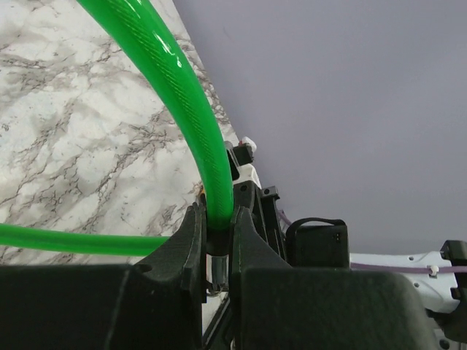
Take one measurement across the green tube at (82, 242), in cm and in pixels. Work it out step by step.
Actual span ≈ 1.1 cm
Edge pixels: (82, 253), (83, 234)
Span in pixels = sqrt((83 - 82)^2 + (253 - 234)^2) = 19 px
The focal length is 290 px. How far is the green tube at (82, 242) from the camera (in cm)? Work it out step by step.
Depth = focal length * actual span / span in pixels = 290 * 1.1 / 19 = 16.8 cm
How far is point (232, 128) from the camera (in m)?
0.727
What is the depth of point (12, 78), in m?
0.336
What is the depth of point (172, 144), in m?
0.535
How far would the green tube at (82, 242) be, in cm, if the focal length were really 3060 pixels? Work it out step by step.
Depth = focal length * actual span / span in pixels = 3060 * 1.1 / 19 = 177.2 cm
